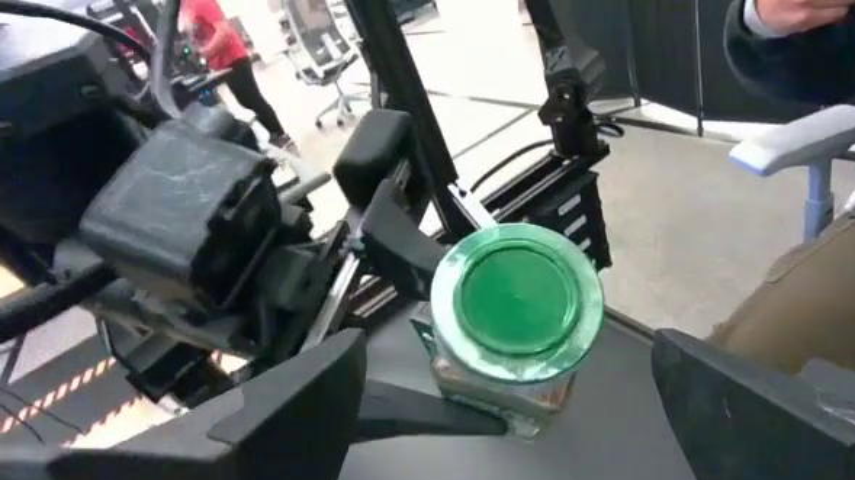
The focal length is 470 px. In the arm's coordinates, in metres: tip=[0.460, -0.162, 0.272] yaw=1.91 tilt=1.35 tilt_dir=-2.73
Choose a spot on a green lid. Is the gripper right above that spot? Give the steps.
Green lid: pixel (516, 298)
Going straight down, the gripper lands at: (515, 356)
Error right in the picture ≈ 0.002 m
Error up in the picture ≈ 0.013 m
Picture right, in the arm's axes = (cos(yaw), sin(yaw)) = (cos(1.91), sin(1.91)) = (-0.333, 0.943)
Picture up, in the arm's axes = (-sin(yaw), cos(yaw)) = (-0.943, -0.333)
Move = error right × picture right + error up × picture up = 0.002 × (-0.333, 0.943) + 0.013 × (-0.943, -0.333) = (-0.013, -0.002) m
New position = tip + move = (0.460, -0.162) + (-0.013, -0.002) = (0.447, -0.164) m
Length of the move = √((-0.013)² + (-0.002)²) = 0.013 m
Lined up (within 0.02 m)? 0.013 < 0.02, so yes
